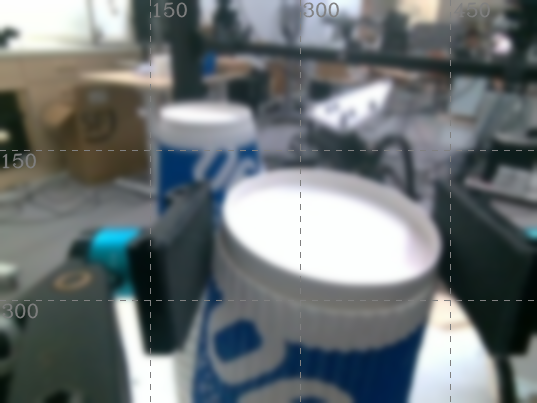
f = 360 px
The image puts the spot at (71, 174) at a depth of 2.6 m.
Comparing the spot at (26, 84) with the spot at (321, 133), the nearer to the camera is the spot at (321, 133).
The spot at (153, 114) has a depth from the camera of 2.2 m.
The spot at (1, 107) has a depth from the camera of 2.3 m.
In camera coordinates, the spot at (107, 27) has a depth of 3.0 m.
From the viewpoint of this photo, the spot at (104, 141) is 2.5 m away.
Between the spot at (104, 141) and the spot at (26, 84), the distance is 0.6 m.
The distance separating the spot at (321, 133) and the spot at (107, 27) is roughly 3.4 m.
